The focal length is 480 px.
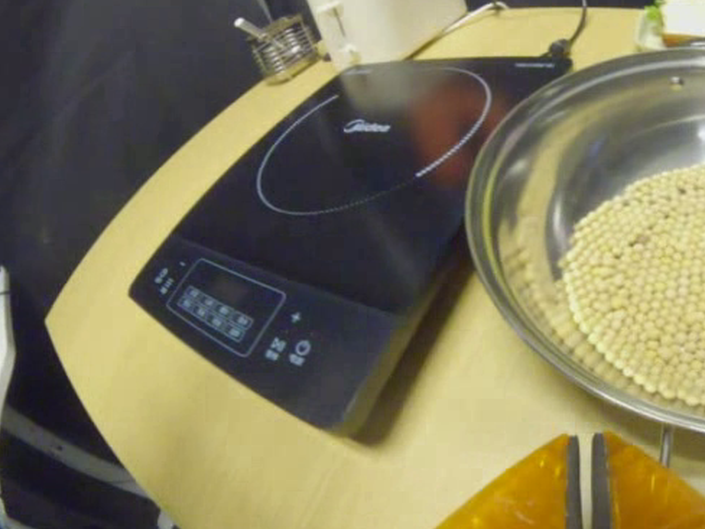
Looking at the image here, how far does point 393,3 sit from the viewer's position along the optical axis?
489 millimetres

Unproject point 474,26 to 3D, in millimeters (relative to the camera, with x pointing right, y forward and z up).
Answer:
(140, 585, 393)

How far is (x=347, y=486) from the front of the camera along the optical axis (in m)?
0.222

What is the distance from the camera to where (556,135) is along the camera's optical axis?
9.77 inches

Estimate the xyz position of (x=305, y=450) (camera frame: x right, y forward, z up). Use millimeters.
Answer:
(-37, 247, -115)

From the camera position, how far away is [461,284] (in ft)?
0.876

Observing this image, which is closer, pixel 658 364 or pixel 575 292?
pixel 658 364

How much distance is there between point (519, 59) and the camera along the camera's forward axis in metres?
0.348

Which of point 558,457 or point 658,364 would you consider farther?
point 658,364

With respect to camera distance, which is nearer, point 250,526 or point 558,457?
point 558,457

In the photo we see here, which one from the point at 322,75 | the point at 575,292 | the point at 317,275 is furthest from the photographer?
the point at 322,75

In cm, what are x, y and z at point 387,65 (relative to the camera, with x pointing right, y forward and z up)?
(1.8, 43.2, 22.2)

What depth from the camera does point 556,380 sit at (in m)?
0.205

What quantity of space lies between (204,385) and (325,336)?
0.144 metres

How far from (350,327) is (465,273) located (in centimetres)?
8.6

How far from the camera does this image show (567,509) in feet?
0.289

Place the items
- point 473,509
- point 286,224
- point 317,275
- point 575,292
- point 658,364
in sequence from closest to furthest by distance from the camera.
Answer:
point 473,509, point 658,364, point 575,292, point 317,275, point 286,224

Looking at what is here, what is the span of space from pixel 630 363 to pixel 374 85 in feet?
1.144

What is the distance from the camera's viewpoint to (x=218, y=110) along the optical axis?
0.959m

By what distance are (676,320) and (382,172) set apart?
20.7cm

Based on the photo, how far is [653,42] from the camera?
0.361m

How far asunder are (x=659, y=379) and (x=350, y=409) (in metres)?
0.141

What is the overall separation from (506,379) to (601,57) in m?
0.416
